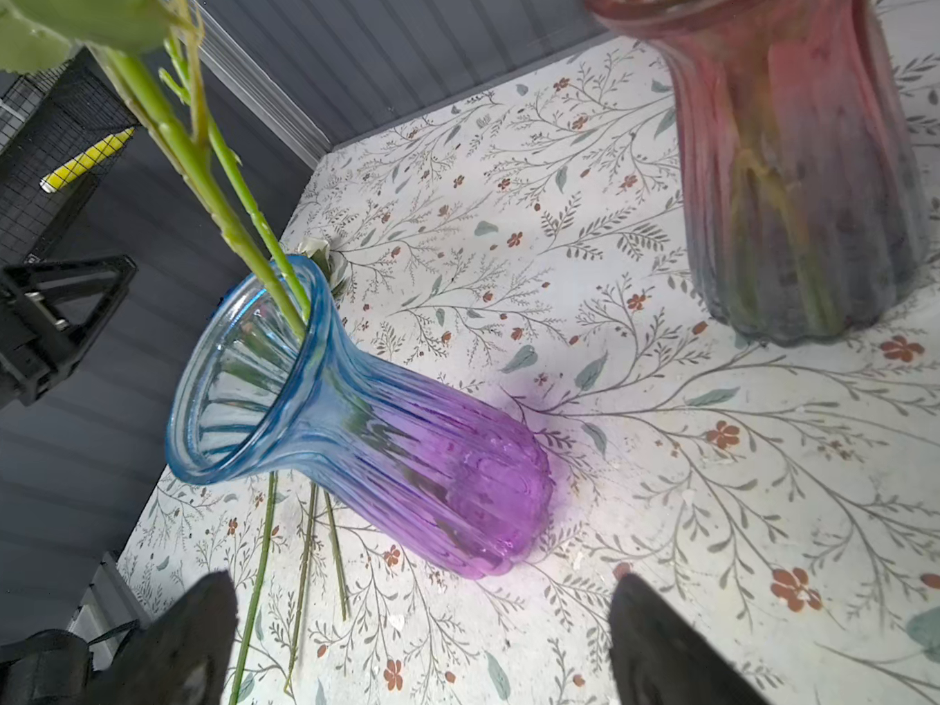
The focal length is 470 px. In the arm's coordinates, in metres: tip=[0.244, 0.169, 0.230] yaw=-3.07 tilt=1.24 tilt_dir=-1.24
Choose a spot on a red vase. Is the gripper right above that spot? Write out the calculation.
Red vase: pixel (807, 230)
Where the gripper would land: (681, 679)
Offset right in the picture ≈ 0.122 m
Offset up in the picture ≈ 0.139 m
Picture right, in the arm's axes = (cos(yaw), sin(yaw)) = (cos(-3.07), sin(-3.07)) = (-0.997, -0.072)
Picture up, in the arm's axes = (-sin(yaw), cos(yaw)) = (0.072, -0.997)
Move = offset right × picture right + offset up × picture up = 0.122 × (-0.997, -0.072) + 0.139 × (0.072, -0.997) = (-0.112, -0.147) m
New position = tip + move = (0.244, 0.169) + (-0.112, -0.147) = (0.132, 0.022) m
Distance to move = √((-0.112)² + (-0.147)²) = 0.185 m
Lined up (within 0.02 m)? 0.185 ≥ 0.02, so no
